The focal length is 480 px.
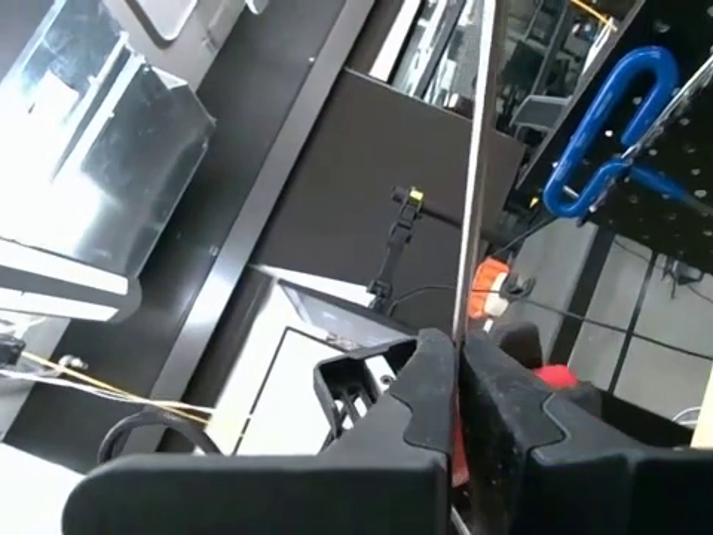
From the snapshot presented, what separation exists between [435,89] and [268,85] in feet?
4.01

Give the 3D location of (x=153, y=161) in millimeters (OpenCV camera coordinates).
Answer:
(-1048, -554, 2629)

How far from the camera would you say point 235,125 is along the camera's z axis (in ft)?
10.98

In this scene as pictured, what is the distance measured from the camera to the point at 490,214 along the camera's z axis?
3.27 metres

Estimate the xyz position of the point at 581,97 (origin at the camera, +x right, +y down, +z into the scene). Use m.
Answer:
(0.114, -0.087, 0.232)

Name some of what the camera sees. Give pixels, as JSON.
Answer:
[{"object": "thin silver shaft", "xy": [474, 179]}]

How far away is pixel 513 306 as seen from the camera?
1.13m

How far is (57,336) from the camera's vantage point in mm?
3186

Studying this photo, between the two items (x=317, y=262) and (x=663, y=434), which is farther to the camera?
(x=317, y=262)

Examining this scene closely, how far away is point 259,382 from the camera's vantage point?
3164 mm

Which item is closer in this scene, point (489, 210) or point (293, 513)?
point (293, 513)

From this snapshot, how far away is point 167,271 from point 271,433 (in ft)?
4.05

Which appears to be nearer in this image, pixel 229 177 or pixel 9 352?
pixel 9 352

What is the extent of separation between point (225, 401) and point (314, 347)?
2.317ft

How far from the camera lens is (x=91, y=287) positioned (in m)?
1.74

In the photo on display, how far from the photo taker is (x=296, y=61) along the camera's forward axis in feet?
11.14

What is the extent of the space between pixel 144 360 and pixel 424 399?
3436mm

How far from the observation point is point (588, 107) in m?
0.22
